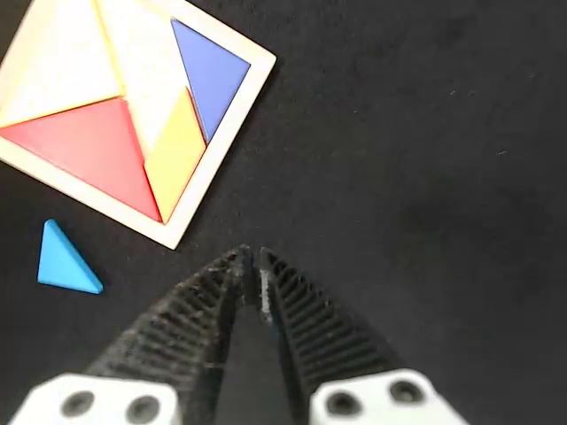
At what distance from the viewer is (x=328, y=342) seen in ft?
0.296

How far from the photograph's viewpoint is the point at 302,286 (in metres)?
0.111

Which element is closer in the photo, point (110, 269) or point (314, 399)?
point (314, 399)

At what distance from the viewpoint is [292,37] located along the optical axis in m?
0.223

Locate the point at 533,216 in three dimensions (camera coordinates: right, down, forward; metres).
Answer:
(0.156, 0.006, 0.248)

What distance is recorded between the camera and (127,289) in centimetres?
23.4

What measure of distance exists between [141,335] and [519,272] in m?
0.242

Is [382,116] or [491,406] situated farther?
[491,406]

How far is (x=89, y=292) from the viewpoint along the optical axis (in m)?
0.232

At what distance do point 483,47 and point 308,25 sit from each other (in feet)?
0.333

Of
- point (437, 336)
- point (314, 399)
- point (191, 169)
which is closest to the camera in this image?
point (314, 399)

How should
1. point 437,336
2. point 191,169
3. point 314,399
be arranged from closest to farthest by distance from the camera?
point 314,399 → point 191,169 → point 437,336

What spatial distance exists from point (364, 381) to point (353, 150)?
0.564ft

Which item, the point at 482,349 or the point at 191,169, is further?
the point at 482,349

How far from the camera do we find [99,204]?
0.726 ft

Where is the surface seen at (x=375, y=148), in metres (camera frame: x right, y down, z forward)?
(0.056, -0.034, 0.235)

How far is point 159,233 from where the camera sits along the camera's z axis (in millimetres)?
225

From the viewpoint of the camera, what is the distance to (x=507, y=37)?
0.232m

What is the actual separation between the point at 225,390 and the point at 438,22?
249 millimetres

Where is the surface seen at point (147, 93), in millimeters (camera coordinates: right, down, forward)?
(-71, -61, 217)

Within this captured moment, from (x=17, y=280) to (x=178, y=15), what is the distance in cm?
17.2

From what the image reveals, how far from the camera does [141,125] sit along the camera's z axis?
219mm

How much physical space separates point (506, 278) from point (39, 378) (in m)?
0.288
